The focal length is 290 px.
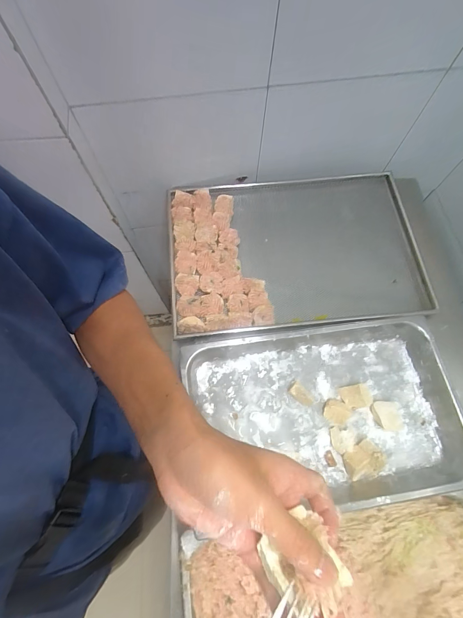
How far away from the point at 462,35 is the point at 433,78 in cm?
8.6

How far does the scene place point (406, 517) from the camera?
504mm

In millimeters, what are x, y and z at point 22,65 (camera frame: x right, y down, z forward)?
(-315, -366, 438)

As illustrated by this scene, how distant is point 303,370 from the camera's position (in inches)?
25.02

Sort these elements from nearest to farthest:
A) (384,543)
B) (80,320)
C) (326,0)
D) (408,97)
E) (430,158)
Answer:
(80,320)
(326,0)
(384,543)
(408,97)
(430,158)

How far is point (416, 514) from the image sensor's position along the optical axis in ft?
1.665

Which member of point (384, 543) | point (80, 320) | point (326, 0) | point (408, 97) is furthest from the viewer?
point (408, 97)

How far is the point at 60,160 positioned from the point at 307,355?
667mm

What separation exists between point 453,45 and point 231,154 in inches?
20.36

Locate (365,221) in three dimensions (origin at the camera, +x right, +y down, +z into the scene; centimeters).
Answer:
(35.4, -23.0, 76.4)

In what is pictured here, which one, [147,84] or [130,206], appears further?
[130,206]

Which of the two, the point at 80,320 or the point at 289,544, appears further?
the point at 80,320

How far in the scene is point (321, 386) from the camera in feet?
2.043

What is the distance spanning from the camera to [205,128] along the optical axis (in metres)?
0.730

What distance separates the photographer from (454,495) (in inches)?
20.44

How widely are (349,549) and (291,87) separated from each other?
2.913 feet

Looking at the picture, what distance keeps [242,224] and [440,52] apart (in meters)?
0.539

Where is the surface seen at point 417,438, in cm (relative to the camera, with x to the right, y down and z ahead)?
(39.1, 27.3, 61.2)

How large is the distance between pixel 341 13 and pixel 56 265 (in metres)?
0.566

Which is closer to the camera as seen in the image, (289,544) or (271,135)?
(289,544)

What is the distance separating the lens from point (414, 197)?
85.7cm

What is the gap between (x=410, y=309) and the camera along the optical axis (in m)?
0.686

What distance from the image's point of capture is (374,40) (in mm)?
538
